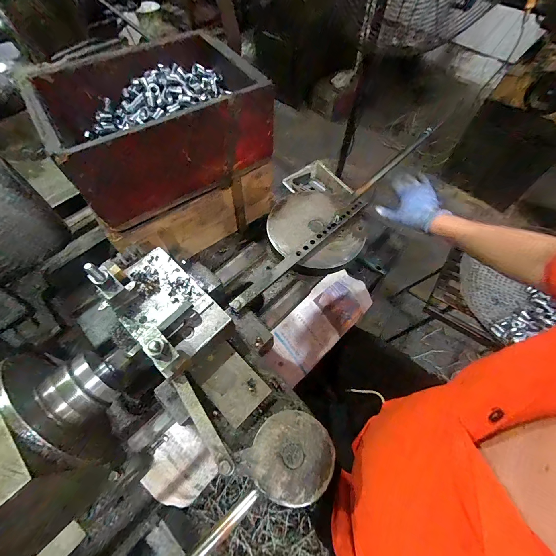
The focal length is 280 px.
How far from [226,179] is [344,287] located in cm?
33.7

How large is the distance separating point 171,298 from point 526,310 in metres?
0.792

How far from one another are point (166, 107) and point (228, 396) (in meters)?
0.510

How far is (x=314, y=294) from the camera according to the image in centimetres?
59.7

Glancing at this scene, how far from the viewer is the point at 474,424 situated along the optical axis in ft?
0.731

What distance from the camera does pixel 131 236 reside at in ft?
1.718

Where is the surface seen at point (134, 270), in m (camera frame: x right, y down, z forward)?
(-0.221, -0.011, 0.434)

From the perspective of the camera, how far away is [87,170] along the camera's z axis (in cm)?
40.1

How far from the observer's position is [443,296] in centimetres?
72.0

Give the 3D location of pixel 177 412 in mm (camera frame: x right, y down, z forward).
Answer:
(-139, 187, 392)

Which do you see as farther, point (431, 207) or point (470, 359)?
point (470, 359)

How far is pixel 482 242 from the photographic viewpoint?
47.3 cm

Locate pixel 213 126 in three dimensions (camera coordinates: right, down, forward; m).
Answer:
(-0.106, -0.248, 0.462)

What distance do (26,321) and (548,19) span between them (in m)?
2.175

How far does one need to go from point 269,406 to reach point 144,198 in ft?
1.307

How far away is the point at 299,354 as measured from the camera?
560mm

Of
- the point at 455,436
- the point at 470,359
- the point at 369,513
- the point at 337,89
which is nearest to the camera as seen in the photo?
the point at 455,436

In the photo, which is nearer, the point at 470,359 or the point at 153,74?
the point at 153,74

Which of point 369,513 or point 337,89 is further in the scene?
point 337,89

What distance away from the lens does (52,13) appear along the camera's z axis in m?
0.801

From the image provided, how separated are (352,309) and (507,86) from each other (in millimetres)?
1403

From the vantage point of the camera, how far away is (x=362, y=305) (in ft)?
2.042

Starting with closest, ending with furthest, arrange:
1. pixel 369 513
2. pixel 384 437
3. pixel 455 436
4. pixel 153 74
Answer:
1. pixel 455 436
2. pixel 369 513
3. pixel 384 437
4. pixel 153 74
